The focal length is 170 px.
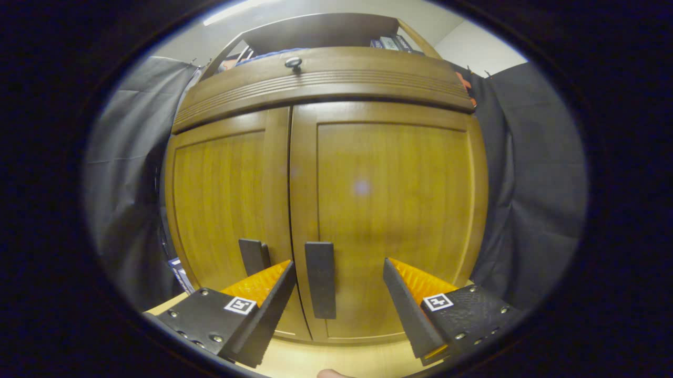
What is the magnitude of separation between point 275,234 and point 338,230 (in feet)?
0.265

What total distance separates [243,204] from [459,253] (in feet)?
1.082

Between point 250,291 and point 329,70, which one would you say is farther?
point 329,70

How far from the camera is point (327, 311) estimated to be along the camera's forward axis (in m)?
0.181

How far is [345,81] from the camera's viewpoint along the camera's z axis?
7.00 inches

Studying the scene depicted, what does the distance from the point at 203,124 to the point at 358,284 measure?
1.189 ft

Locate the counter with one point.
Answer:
(336,357)

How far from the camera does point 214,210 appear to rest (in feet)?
0.642

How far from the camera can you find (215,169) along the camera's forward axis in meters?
0.188

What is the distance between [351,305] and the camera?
204 mm

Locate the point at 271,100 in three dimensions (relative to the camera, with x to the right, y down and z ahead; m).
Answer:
(-0.089, -0.141, 0.181)

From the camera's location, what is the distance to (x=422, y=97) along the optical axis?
0.175 metres

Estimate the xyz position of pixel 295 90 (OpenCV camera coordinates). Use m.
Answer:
(-0.055, -0.155, 0.179)

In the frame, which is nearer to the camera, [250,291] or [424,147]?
[250,291]

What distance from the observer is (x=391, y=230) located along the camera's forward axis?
19.5 centimetres

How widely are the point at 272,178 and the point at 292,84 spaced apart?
0.148 m

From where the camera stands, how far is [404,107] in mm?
182
